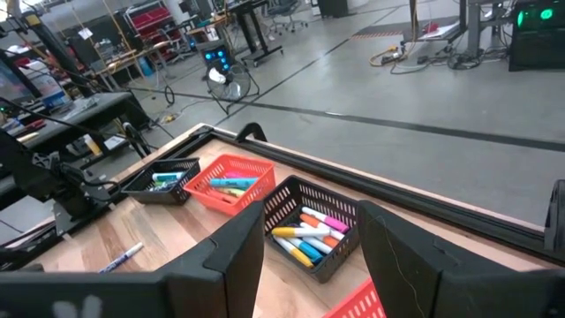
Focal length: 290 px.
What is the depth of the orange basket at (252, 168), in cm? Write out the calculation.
Physical size ≈ 13.0 cm
Edge pixels: (206, 206), (261, 160)
Apparent size = √((261 − 206)² + (206 − 160)²) = 72 px
Depth = focal length × physical size ÷ apparent size = 290 × 13.0 ÷ 72 = 52.4 cm
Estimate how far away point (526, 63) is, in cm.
211.8
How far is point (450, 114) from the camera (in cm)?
200.9
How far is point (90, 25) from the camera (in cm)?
434.7
